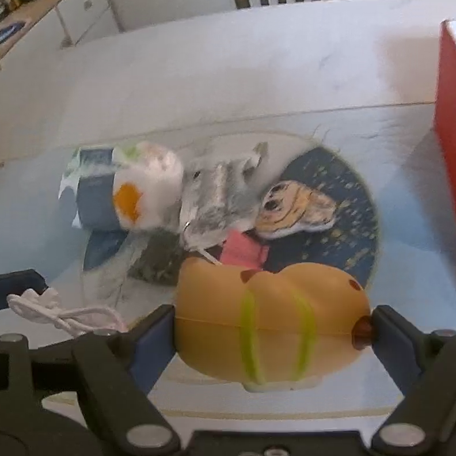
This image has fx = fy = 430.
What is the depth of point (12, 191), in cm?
43.3
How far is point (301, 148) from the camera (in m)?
0.393
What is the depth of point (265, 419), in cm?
23.9
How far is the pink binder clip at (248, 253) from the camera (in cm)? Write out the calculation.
True size ≈ 3.3 cm
Opposite edges: (223, 244), (265, 260)
Size in the image = √((265 − 223)² + (260 − 244)²) = 45 px
Depth = focal length × true size ÷ size in the image = 430 × 3.3 ÷ 45 = 31.5 cm
